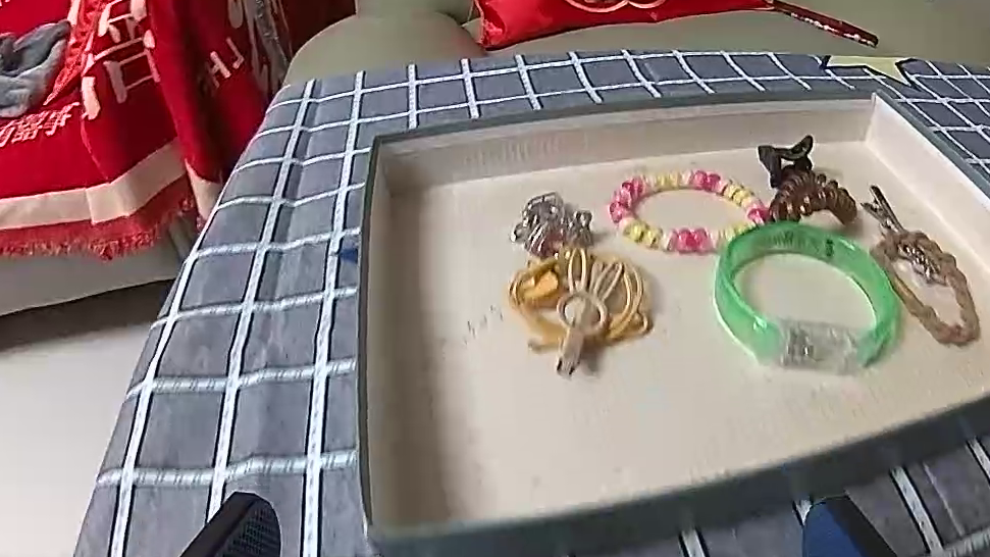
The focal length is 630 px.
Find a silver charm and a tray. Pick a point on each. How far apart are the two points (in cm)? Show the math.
Silver charm: pixel (552, 224), depth ≈ 26.5 cm
Tray: pixel (495, 459), depth ≈ 19.9 cm
Gap across the image ≈ 8.7 cm
Depth gap = 26.5 - 19.9 = 6.6 cm
Straight-line distance = sqrt(gap across the image^2 + depth gap^2) = sqrt(8.7^2 + 6.6^2) = 10.9 cm
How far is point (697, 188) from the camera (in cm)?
29.9
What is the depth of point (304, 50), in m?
0.64
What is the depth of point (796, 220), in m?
0.27
